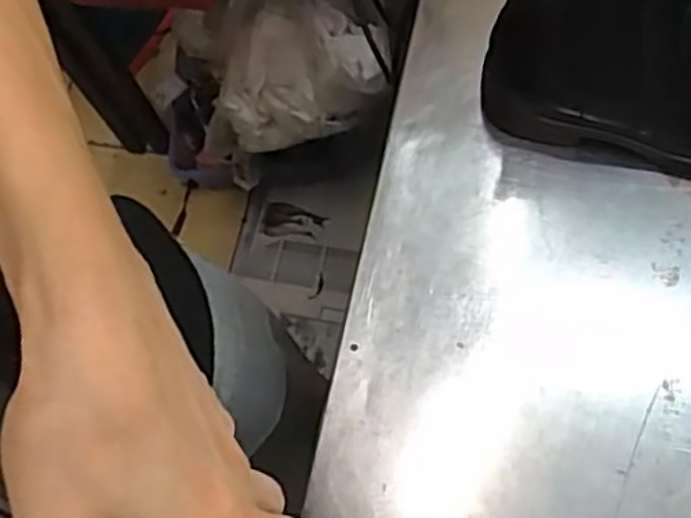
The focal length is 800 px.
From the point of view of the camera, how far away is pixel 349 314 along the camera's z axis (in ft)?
1.730

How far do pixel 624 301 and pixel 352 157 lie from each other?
83.0cm

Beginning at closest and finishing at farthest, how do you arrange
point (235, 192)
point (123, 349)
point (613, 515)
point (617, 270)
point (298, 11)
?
point (123, 349), point (613, 515), point (617, 270), point (298, 11), point (235, 192)

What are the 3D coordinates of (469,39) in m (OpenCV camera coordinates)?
(0.096, -0.169, 0.605)

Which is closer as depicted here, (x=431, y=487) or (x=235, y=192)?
(x=431, y=487)

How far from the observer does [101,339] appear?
0.762 feet

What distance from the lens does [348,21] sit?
104.8 centimetres

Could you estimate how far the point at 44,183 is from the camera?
0.787 feet

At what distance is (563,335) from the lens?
502 millimetres

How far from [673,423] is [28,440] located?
377 millimetres

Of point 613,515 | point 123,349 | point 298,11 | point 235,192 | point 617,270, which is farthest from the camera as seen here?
point 235,192

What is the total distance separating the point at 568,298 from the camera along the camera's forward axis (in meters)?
0.511

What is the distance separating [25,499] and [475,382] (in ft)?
1.045

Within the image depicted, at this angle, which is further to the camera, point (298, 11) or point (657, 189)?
point (298, 11)

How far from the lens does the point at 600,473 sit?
1.528 ft

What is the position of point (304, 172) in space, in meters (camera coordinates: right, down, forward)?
(-0.068, -0.148, 1.373)

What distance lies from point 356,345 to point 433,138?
163mm

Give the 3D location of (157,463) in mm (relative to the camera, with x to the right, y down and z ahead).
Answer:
(-54, 59, 238)

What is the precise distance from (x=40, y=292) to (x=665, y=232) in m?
0.409

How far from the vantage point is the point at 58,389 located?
8.95 inches

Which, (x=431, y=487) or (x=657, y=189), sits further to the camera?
(x=657, y=189)

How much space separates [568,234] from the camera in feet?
1.725

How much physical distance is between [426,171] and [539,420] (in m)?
0.189
